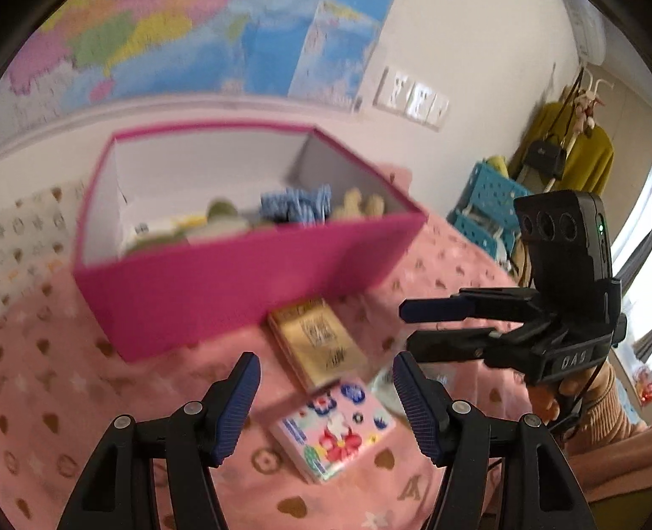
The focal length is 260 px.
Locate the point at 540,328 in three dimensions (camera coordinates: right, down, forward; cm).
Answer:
(12.1, 3.2, 10.7)

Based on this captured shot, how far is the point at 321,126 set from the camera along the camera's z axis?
41.5 cm

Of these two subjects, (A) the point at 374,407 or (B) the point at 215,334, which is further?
(B) the point at 215,334

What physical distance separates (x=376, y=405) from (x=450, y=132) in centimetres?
70.4

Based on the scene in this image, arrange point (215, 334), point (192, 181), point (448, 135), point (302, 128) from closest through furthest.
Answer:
1. point (215, 334)
2. point (192, 181)
3. point (302, 128)
4. point (448, 135)

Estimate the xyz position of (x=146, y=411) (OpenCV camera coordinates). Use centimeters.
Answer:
(-12.9, 10.1, 13.0)

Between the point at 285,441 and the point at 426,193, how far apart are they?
0.767 meters

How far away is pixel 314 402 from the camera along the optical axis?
0.158 m

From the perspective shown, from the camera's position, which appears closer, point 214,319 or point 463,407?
point 463,407

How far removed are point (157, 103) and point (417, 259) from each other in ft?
1.426

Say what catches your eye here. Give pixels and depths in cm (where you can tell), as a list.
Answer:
- blue scrunchie (296, 205): 26.0 cm
- gold packet (317, 343): 19.6 cm
- magenta box (241, 279): 16.4 cm
- floral tissue pack (334, 427): 14.2 cm
- pink patterned blanket (51, 372)
- blue crate (486, 203): 80.3 cm

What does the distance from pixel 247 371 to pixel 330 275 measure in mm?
137

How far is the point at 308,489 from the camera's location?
126 mm

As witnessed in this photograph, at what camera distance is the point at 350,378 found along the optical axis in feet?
0.593

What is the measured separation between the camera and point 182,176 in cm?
30.6

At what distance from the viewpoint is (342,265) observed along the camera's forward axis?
0.736 ft

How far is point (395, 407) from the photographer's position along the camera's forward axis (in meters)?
0.186

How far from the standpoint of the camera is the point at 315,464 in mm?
122
